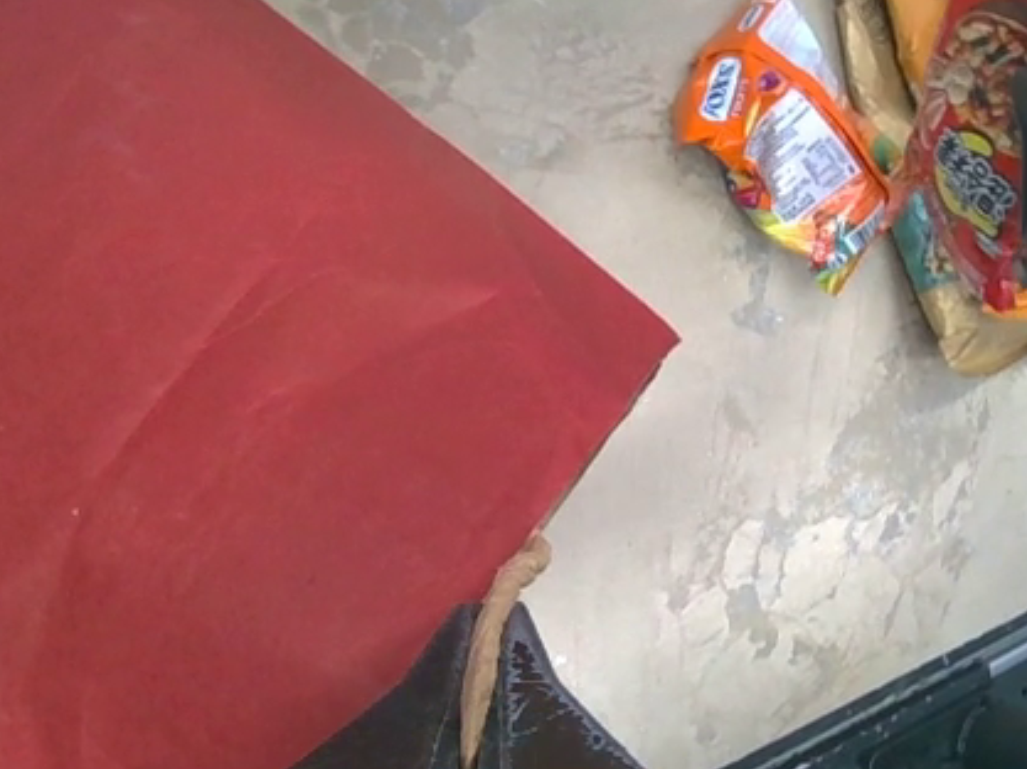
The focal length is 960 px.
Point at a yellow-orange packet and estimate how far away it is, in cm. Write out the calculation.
Pixel: (762, 104)
Edges: (710, 41), (883, 226)
Span in pixels = √((883 − 710)² + (226 − 41)²) = 253 px
Actual span ≈ 13.8 cm
Distance from the camera = focal length × actual span ÷ span in pixels = 960 × 13.8 ÷ 253 = 52.4 cm
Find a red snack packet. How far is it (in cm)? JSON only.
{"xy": [1003, 30], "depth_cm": 38.6}
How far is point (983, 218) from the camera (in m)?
0.416
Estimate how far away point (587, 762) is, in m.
0.084
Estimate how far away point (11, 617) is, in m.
0.203
